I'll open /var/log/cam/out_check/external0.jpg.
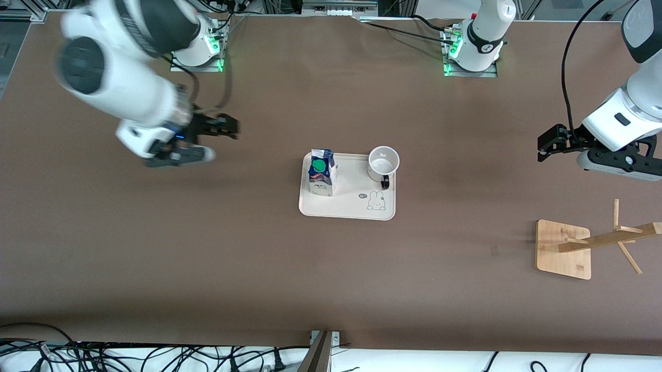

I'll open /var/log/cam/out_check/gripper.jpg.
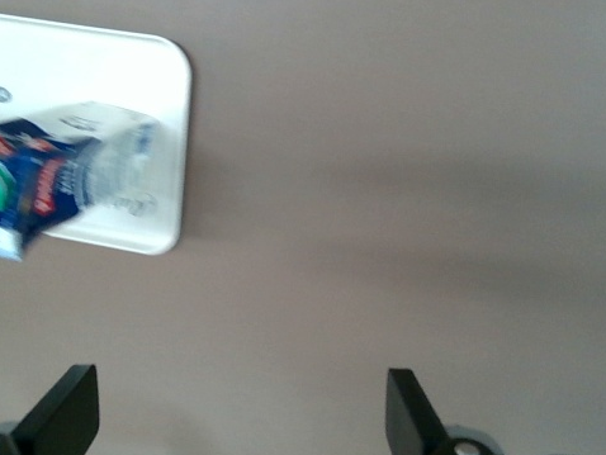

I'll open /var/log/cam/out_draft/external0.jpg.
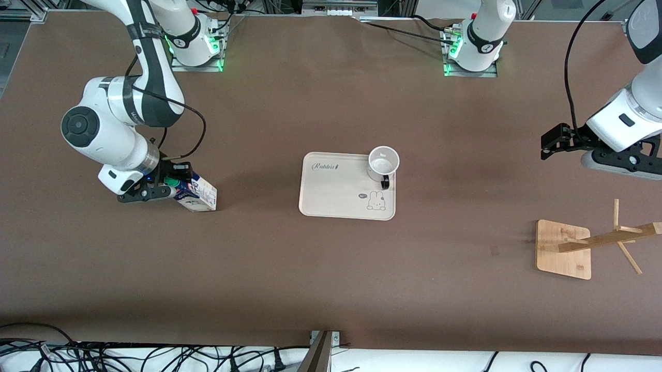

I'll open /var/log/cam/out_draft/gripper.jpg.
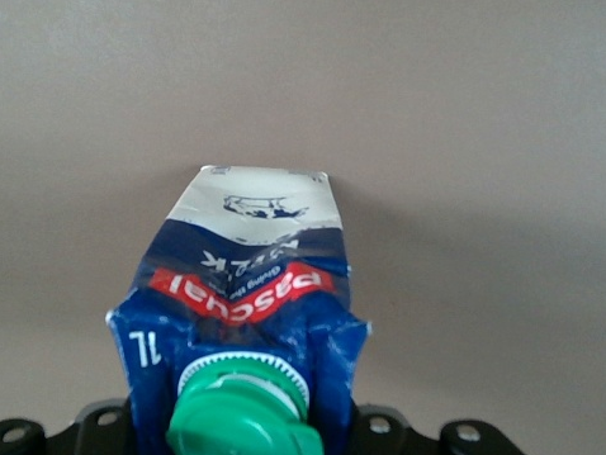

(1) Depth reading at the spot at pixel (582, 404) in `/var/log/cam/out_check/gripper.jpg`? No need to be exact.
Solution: Somewhere near 537mm.
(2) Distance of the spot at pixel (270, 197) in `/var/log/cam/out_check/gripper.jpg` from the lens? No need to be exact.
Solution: I'd estimate 491mm.
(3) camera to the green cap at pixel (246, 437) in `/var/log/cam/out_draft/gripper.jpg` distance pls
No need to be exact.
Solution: 105mm.
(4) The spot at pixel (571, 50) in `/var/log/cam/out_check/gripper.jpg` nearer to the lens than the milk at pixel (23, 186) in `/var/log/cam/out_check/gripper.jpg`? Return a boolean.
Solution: false
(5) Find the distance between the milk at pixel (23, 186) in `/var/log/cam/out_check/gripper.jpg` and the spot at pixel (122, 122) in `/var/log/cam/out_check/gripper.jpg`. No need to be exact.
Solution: Around 147mm.
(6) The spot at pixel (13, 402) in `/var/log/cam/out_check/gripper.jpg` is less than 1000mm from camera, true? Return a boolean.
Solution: true
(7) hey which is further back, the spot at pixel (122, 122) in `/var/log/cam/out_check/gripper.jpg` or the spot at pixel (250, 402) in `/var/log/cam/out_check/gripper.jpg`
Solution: I think the spot at pixel (250, 402) in `/var/log/cam/out_check/gripper.jpg`.
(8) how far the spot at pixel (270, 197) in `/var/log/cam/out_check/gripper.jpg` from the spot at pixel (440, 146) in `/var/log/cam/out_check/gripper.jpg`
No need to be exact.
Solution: Estimated: 169mm.
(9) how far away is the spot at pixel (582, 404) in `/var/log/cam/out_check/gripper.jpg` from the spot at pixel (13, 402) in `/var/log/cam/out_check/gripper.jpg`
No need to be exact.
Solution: About 676mm.
